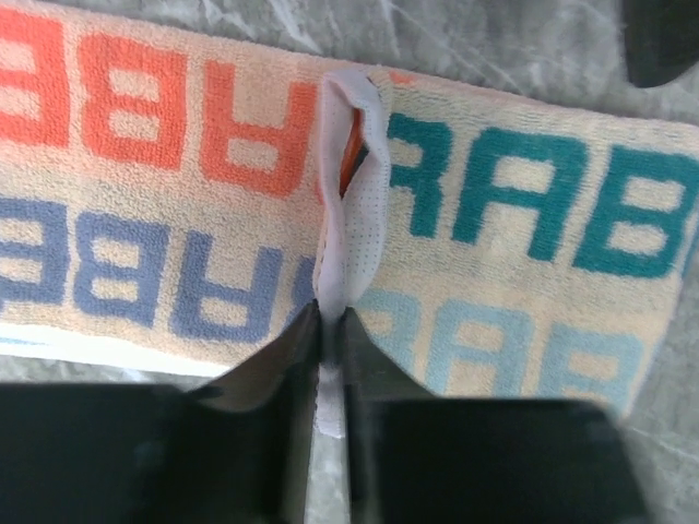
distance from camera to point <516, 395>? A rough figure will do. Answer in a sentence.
Measured from the camera, point <516, 395> is 161mm away.

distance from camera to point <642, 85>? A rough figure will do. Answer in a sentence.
Measured from the camera, point <642, 85> is 102mm away.

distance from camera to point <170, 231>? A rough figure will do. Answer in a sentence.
Measured from the camera, point <170, 231> is 158mm away.

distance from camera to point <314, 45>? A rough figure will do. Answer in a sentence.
Measured from the camera, point <314, 45> is 149mm away.

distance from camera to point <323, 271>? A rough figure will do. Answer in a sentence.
Measured from the camera, point <323, 271> is 136mm away.

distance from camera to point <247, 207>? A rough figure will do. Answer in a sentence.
Measured from the camera, point <247, 207> is 156mm away.

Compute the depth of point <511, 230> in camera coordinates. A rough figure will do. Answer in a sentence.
From the lens, point <511, 230> is about 145mm away.

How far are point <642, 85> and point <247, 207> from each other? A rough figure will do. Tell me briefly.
Straight-line distance, point <642, 85> to point <247, 207>: 123mm.

